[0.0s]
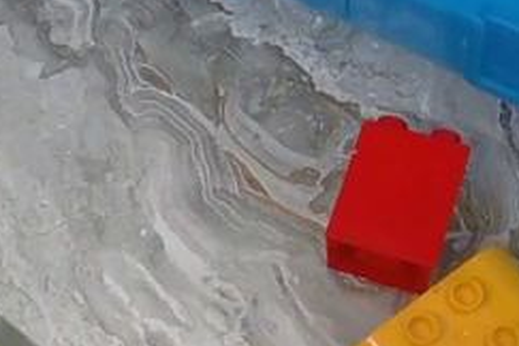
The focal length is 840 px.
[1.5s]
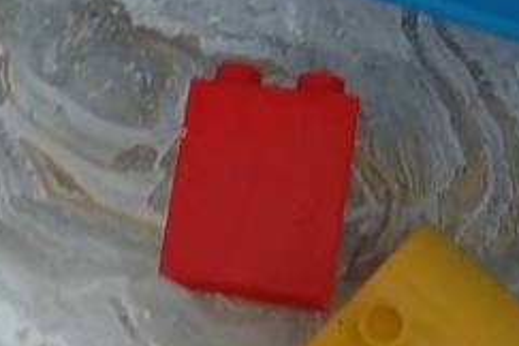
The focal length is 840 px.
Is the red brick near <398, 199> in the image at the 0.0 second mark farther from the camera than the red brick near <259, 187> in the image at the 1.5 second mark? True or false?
True.

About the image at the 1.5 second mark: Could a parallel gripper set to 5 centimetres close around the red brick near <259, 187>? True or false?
True.

